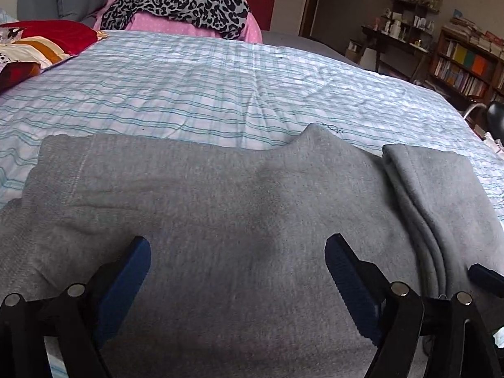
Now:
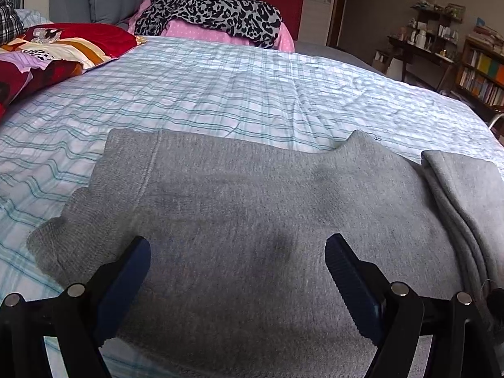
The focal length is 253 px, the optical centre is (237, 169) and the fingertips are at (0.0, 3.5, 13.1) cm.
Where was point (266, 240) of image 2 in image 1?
[183, 254]
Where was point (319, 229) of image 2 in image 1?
[249, 239]
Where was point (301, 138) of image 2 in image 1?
[252, 133]
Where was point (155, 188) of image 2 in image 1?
[79, 197]
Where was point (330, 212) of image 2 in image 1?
[266, 218]
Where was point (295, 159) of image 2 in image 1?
[237, 158]
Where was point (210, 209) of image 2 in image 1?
[126, 220]
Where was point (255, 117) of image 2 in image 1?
[206, 112]
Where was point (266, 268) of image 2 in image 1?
[184, 284]
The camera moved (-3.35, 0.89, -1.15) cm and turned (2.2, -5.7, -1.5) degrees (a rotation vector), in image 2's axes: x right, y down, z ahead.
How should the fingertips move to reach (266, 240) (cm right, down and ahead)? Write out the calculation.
Same point in image 1: (183, 254)
Lens distortion: small
Without the rotation = (183, 254) rotated by (-2.2, 5.7, 1.5) degrees = (206, 262)
Shift in x = 206 - 266 = -60 px
Pixels from centre = 206 - 237 = -31 px
Depth = (focal length × move right - pixels from centre × move ahead) / shift = (253 × (-3.35) - (-31) × (-1.15)) / (-60) = (-847.55 - 35.65) / (-60) = -883.2 / (-60) = 14.7 cm
Right of the camera ≈ 1.7 cm
Down from the camera ≈ 4.3 cm
Offset = (right, down, depth) - fingertips = (1.7, 4.3, 14.7) - (0.0, 3.5, 13.1) = (1.7, 0.8, 1.6) cm
Would closing now pinch that exact spot? maybe
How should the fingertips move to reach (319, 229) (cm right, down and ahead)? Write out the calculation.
Same point in image 1: (249, 239)
Lens distortion: too large to triangulate
Estimated depth ≈ 17.3 cm
Right of the camera ≈ 6.0 cm
Down from the camera ≈ 4.4 cm
Offset = (right, down, depth) - fingertips = (6.0, 4.4, 17.3) - (0.0, 3.5, 13.1) = (6.0, 0.9, 4.2) cm
Would closing now pinch that exact spot? no
